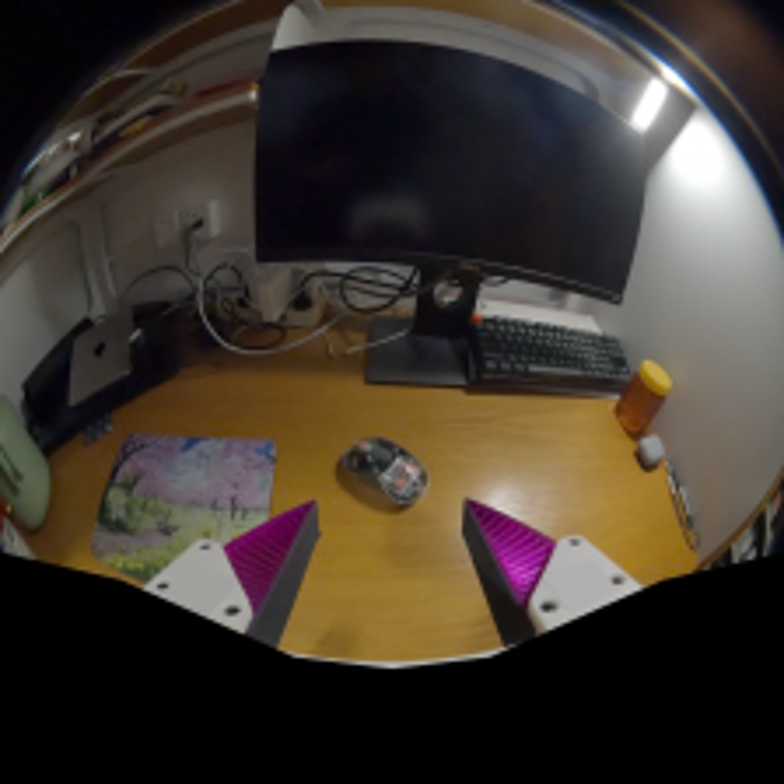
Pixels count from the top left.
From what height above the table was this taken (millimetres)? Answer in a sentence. The camera is at 308 millimeters.
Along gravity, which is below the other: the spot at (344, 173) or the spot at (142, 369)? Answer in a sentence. The spot at (142, 369) is lower.
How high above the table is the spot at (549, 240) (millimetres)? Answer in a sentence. Its height is 245 millimeters.
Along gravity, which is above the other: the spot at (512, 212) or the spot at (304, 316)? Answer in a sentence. The spot at (512, 212) is higher.
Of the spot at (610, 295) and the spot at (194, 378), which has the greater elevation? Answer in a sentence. The spot at (610, 295) is higher.
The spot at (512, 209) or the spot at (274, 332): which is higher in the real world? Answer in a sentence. The spot at (512, 209) is higher.
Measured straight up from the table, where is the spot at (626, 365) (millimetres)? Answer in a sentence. It's 52 millimeters up.
